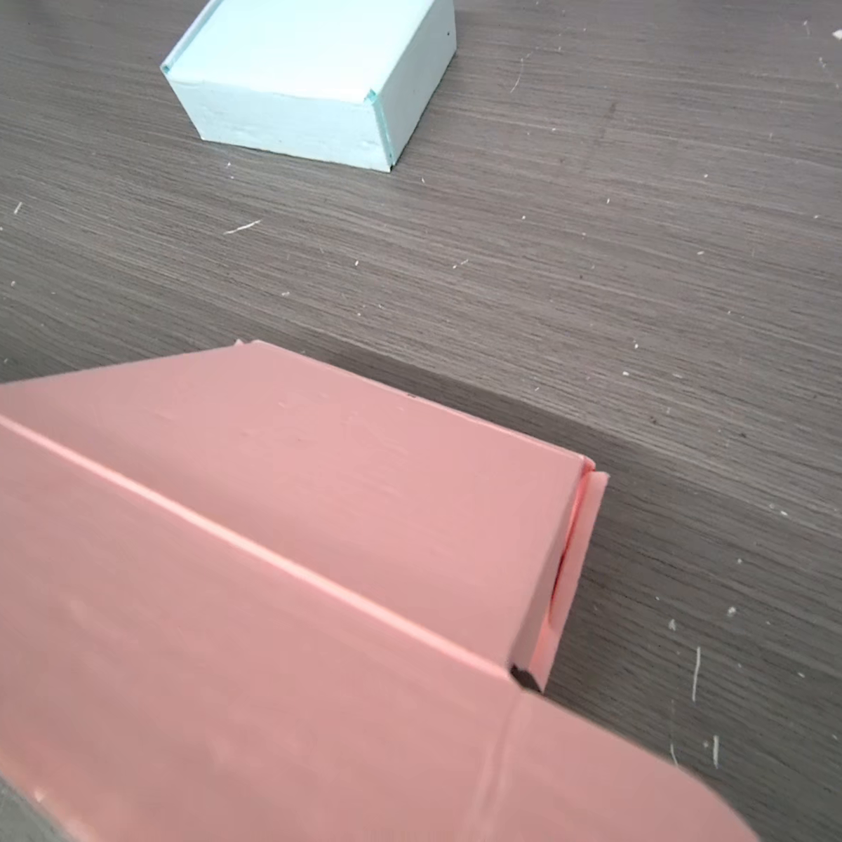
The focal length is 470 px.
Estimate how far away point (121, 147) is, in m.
0.338
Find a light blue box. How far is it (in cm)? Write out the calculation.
Location: (295, 77)
Endpoints: (170, 85), (436, 85)
Apparent size = 436 - 170 = 266 px
True size ≈ 16.3 cm
Distance from the camera = focal length * true size / apparent size = 470 * 16.3 / 266 = 28.8 cm
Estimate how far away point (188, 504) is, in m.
0.105
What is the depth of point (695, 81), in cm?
26.7
